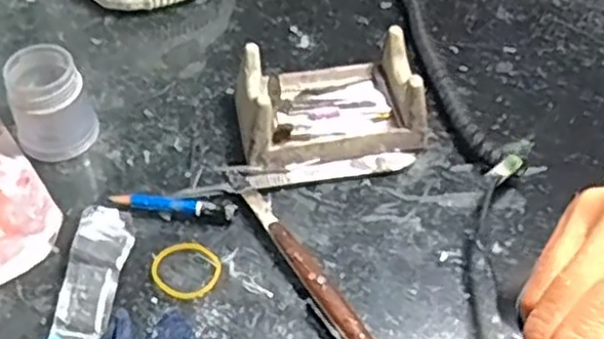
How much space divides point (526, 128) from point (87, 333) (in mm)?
260

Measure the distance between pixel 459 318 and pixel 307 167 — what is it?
0.111 meters

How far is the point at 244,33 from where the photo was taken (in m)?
0.474

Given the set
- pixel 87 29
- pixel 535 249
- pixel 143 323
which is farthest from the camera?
pixel 87 29

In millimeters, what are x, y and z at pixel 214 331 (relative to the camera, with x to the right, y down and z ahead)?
(-40, 74, 336)

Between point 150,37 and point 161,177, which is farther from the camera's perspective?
point 150,37

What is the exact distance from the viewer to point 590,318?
0.175 m

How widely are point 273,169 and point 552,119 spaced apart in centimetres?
16.3

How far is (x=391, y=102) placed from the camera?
41.7 cm

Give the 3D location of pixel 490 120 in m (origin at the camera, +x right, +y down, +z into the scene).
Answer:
(0.107, -0.028, 0.428)

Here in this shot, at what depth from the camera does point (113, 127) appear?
418 millimetres

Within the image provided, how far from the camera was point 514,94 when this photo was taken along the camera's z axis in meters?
0.441

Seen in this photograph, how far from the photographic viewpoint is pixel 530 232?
376mm

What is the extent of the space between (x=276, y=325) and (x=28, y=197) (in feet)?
0.490

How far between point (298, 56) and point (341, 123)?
0.074 meters

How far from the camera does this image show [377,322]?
34.3 centimetres

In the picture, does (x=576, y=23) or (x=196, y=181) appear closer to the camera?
(x=196, y=181)

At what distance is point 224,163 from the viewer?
0.400 m

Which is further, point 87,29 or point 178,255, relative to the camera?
point 87,29

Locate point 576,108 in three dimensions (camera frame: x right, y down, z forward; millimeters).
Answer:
(158, -35, 435)

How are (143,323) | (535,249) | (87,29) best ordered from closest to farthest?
(143,323), (535,249), (87,29)

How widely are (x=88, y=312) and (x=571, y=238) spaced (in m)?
0.218

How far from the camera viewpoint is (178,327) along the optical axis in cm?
32.9
